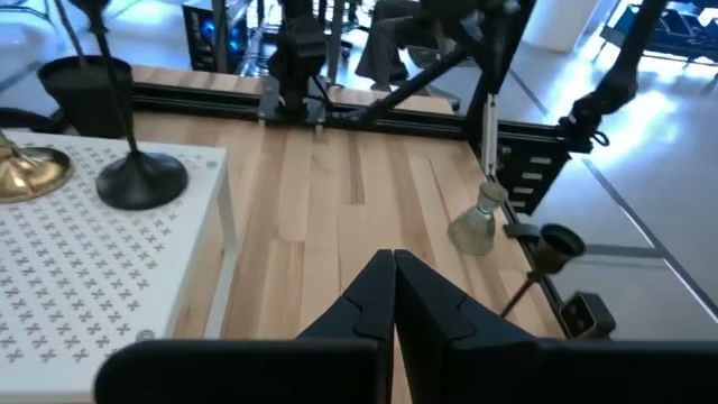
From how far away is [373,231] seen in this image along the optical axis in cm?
53.5

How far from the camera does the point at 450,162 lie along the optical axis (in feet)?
2.327

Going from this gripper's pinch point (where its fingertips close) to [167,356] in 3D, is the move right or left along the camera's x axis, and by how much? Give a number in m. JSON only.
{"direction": "left", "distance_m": 0.029}

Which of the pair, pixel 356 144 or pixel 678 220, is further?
pixel 678 220

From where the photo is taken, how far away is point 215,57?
1.976 metres

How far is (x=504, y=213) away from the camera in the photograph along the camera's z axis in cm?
60.9

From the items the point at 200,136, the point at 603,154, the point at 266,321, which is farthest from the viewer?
the point at 603,154

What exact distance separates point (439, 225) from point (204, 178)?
35.9cm

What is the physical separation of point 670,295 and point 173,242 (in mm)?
2222

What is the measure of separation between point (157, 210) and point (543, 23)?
16.474 ft

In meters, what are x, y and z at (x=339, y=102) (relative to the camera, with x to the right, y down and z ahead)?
(-0.050, -0.232, 0.819)

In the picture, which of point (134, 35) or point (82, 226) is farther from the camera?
point (134, 35)

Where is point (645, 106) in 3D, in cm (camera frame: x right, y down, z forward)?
(285.1, -100.2, 360.5)

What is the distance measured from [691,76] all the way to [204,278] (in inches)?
240.48

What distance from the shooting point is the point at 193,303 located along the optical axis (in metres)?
0.407

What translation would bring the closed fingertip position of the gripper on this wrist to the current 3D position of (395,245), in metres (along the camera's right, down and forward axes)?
(0.039, 0.037, 0.411)

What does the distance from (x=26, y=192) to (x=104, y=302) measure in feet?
0.431

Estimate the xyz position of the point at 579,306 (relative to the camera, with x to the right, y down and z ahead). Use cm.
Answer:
(25.5, 11.8, 42.1)

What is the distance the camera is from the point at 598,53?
4.582 metres

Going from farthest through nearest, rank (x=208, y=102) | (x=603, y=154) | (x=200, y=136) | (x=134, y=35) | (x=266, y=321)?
(x=134, y=35), (x=603, y=154), (x=208, y=102), (x=200, y=136), (x=266, y=321)

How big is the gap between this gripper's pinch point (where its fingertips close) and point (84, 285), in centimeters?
23.1

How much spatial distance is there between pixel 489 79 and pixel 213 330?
62.1cm

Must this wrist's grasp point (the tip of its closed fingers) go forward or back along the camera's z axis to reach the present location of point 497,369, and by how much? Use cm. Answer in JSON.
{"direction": "back", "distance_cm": 6.7}

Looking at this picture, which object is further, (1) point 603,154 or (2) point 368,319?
(1) point 603,154

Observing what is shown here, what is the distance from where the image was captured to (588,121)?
76.3cm

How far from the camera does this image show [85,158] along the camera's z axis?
32.6 cm

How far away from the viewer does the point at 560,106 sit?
126.28 inches
